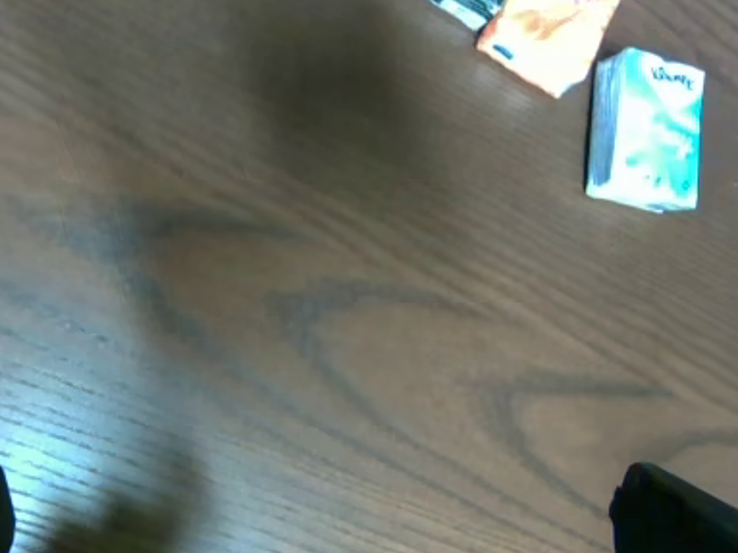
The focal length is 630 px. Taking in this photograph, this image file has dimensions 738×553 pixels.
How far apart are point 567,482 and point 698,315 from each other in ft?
0.40

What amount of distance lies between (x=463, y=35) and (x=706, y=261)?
7.33 inches

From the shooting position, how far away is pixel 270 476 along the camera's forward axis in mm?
275

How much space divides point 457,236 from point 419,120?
0.197 feet

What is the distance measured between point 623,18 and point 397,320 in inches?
8.50

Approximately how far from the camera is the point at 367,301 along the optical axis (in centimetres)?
29.6

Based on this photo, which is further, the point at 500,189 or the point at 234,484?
the point at 500,189

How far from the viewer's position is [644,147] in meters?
0.32

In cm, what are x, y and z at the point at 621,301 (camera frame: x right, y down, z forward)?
(13.3, 1.3, 34.7)

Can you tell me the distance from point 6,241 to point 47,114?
56mm

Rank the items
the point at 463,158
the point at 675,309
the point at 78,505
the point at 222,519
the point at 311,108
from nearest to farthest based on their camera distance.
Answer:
the point at 78,505, the point at 222,519, the point at 311,108, the point at 463,158, the point at 675,309

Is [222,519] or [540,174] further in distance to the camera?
[540,174]

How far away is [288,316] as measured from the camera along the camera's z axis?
282 mm

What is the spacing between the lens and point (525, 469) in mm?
320

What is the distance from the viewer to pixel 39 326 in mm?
245

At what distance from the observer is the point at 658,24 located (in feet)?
1.21

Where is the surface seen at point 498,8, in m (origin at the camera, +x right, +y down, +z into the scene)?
(0.061, -0.128, 0.306)

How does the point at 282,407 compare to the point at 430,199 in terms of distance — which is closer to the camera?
the point at 282,407

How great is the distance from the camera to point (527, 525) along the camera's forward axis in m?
0.32

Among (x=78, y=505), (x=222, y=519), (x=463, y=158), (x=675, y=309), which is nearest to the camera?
(x=78, y=505)

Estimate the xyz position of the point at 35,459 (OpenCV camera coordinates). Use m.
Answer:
(-0.136, 0.075, 0.241)

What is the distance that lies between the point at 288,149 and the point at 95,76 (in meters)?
0.09

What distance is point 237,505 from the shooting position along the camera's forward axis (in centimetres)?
26.8
